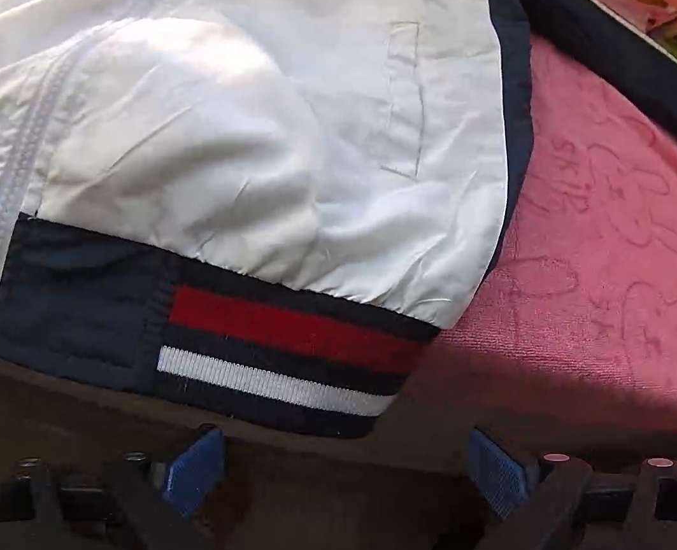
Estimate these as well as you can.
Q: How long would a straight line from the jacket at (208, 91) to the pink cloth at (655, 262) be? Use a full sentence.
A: The estimated distance from the pink cloth at (655, 262) to the jacket at (208, 91) is 259 mm.
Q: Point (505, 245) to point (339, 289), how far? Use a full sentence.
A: As the crow flies, point (505, 245) to point (339, 289) is 103 mm.
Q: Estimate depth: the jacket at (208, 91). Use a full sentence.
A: The distance between the lens and the jacket at (208, 91) is 134 mm.
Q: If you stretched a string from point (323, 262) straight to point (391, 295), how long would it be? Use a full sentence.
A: The direct distance between point (323, 262) and point (391, 295) works out to 21 mm.
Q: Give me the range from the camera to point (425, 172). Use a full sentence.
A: By my estimate, point (425, 172) is 172 mm from the camera.
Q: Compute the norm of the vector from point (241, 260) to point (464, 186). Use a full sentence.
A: The Euclidean distance from point (241, 260) to point (464, 186) measures 92 mm.
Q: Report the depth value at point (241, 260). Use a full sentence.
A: The distance from the camera to point (241, 260) is 126 mm.
